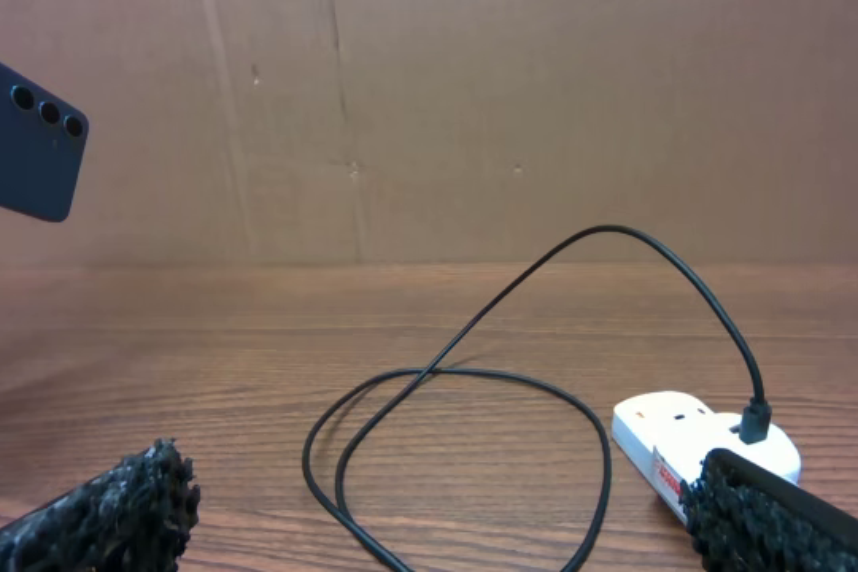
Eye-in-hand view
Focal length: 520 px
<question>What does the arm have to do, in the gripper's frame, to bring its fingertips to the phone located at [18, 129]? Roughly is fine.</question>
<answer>left by 25 centimeters, up by 3 centimeters, forward by 23 centimeters</answer>
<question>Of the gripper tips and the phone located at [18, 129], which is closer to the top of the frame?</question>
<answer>the phone located at [18, 129]</answer>
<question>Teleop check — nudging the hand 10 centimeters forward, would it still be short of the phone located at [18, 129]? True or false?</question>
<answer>true</answer>
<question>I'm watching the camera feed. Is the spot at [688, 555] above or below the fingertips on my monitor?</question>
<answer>below</answer>
